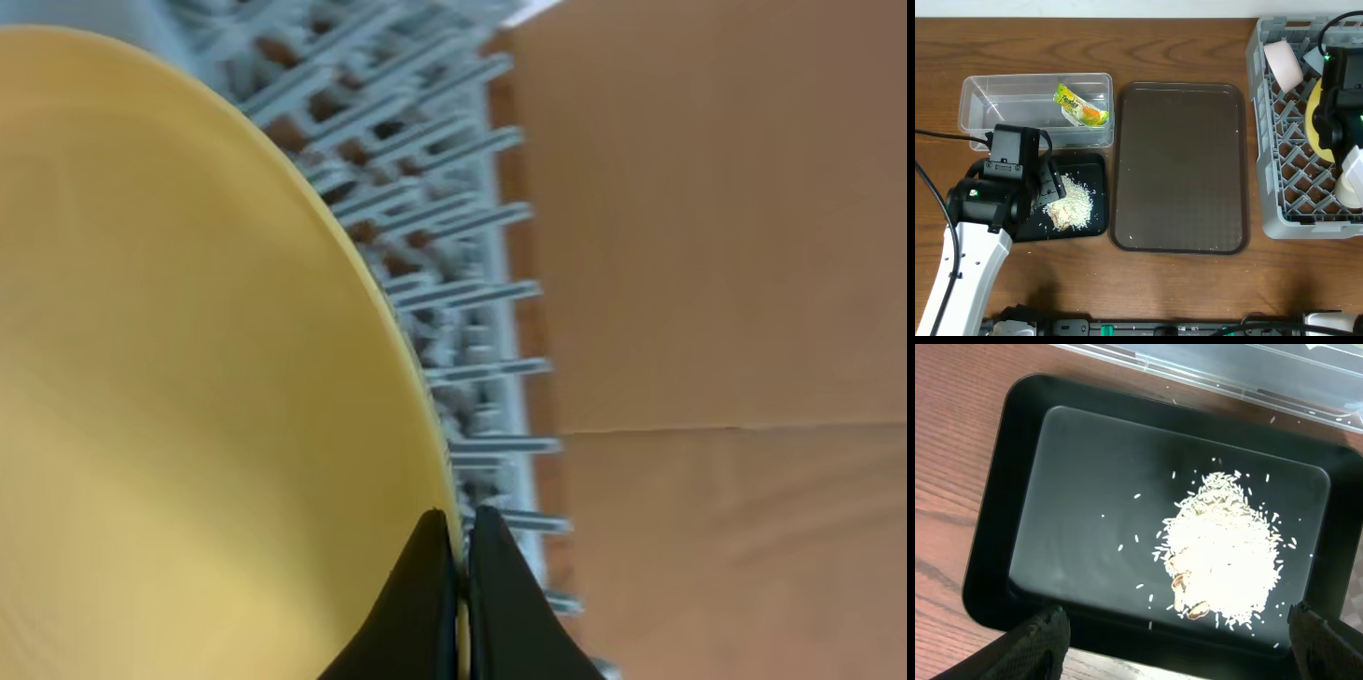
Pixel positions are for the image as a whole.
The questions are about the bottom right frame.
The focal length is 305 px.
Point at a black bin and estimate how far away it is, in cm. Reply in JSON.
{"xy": [1016, 522], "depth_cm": 24.9}
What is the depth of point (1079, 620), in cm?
25.0
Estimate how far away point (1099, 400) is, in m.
0.234
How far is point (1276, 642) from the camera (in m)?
0.257
